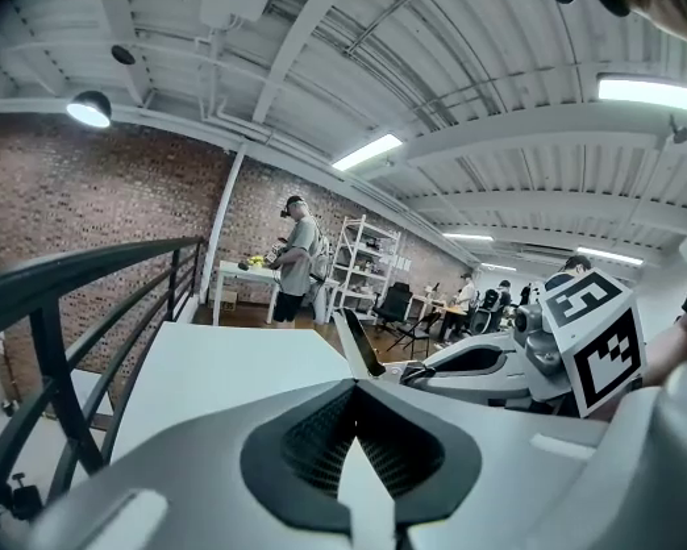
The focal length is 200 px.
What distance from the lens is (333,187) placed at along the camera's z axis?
3605 mm

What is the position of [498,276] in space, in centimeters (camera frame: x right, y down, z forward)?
(413.1, 2.0, 446.8)

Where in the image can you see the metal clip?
[359,342]

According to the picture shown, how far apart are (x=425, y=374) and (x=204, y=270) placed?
326.1 centimetres

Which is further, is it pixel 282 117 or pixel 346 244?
pixel 346 244

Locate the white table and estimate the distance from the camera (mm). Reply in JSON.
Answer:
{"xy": [219, 365], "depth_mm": 456}

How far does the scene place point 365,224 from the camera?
3.40 metres

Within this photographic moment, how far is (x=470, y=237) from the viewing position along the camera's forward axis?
3.76 m

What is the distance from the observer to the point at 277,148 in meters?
2.94

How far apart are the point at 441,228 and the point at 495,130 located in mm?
3879

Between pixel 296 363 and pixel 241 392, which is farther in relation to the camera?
pixel 296 363

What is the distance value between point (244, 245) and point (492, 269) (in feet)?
19.30

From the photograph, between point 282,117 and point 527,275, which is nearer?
point 282,117

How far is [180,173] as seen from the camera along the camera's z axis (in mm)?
2311

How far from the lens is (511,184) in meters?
2.33

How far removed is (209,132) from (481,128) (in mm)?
3533

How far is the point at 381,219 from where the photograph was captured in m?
4.36

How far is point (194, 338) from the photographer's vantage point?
530 millimetres

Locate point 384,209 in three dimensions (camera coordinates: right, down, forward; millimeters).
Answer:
(922, -1476, 4303)
